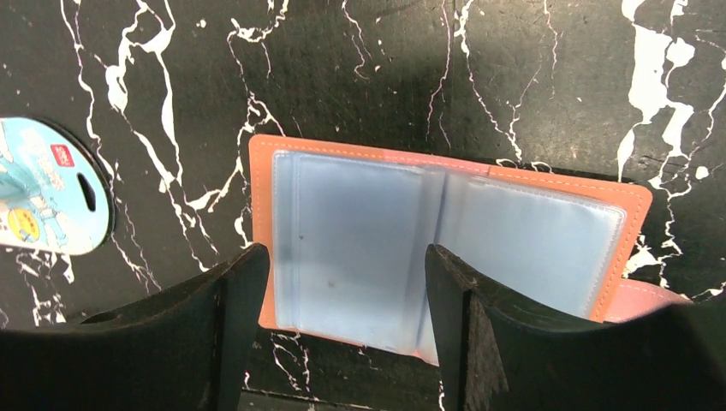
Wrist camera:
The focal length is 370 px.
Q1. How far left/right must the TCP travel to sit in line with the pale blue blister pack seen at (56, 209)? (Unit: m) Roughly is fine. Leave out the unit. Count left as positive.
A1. 0.17

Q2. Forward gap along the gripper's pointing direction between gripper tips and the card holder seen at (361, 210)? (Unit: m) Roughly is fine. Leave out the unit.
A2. 0.02

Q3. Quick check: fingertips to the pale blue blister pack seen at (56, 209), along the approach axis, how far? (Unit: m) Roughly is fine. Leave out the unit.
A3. 0.05

